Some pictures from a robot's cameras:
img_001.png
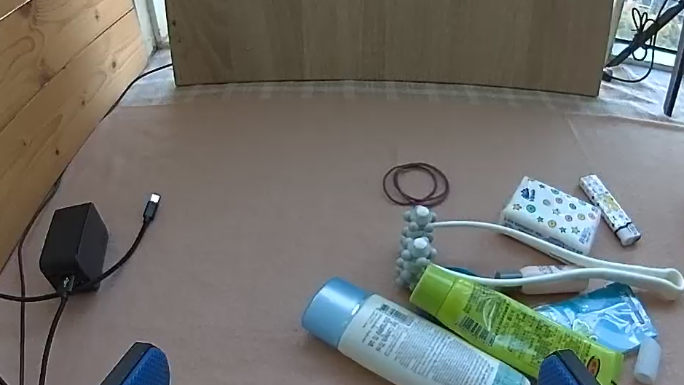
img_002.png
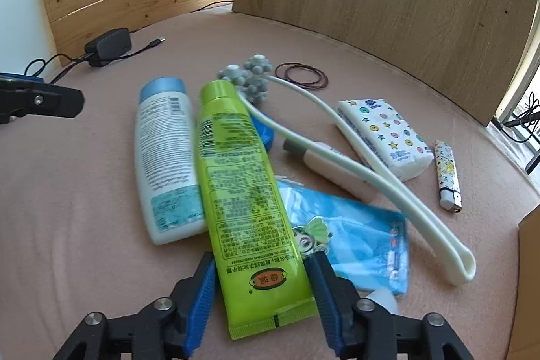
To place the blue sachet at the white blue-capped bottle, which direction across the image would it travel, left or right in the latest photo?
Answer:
left
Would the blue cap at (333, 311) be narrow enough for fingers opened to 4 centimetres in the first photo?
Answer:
Yep.
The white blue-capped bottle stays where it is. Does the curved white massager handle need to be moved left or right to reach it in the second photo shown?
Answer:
left
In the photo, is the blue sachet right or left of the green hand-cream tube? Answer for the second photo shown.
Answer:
right
